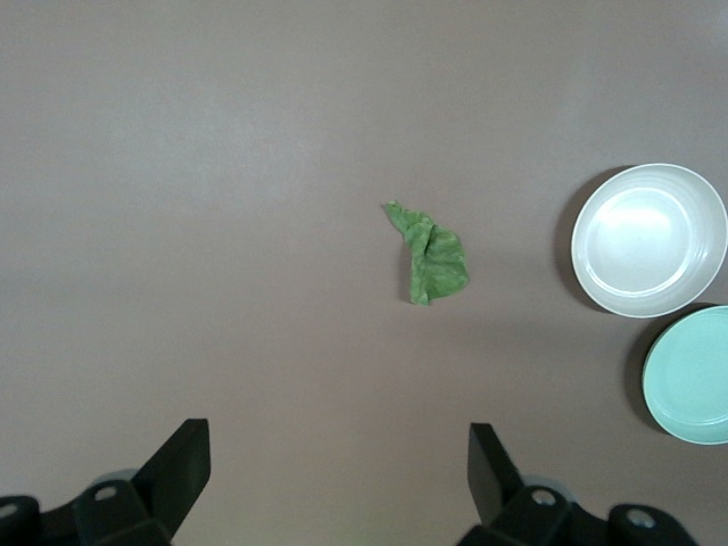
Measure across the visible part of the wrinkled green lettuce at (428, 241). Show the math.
True size ≈ 11.6 cm
Opposite edges: (420, 212), (443, 296)
Size in the image = √((443 − 420)² + (296 − 212)²) = 87 px
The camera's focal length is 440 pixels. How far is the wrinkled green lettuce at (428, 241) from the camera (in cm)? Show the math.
Depth = focal length × true size ÷ size in the image = 440 × 11.6 ÷ 87 = 58.7 cm
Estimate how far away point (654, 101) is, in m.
0.553
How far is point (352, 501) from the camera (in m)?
0.655
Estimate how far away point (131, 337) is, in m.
0.616
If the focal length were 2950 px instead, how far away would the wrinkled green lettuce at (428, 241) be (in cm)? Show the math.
Depth = focal length × true size ÷ size in the image = 2950 × 11.6 ÷ 87 = 393.3 cm
